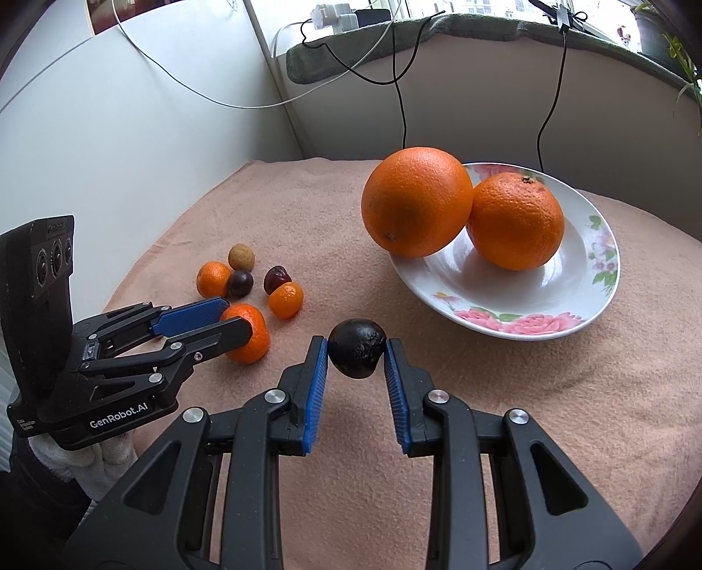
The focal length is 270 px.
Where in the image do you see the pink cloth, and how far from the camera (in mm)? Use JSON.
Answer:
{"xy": [549, 417], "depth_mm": 103}

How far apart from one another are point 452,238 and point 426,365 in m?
0.074

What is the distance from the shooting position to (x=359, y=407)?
0.459 ft

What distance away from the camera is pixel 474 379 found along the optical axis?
0.134 m

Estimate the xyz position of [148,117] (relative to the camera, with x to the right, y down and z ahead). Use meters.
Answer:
(-0.311, -0.243, 0.268)

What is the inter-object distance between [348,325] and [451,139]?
0.386 metres

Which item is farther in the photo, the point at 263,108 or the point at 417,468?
the point at 263,108

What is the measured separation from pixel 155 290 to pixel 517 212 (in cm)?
37.4

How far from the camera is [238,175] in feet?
1.406

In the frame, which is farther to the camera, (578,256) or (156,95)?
(156,95)

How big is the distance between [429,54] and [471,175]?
24.0cm

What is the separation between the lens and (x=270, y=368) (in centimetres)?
17.1

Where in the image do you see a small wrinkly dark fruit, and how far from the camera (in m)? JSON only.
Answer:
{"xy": [358, 353], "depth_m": 0.111}

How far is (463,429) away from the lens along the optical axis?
6.2cm

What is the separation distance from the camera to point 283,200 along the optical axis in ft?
1.055

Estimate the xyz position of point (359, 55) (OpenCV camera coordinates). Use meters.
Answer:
(0.011, -0.359, 0.331)

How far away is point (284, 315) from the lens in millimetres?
193

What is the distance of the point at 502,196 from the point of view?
141 millimetres

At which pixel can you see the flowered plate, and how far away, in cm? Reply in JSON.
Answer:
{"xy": [518, 322], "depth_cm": 12.5}

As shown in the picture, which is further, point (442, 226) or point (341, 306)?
point (341, 306)
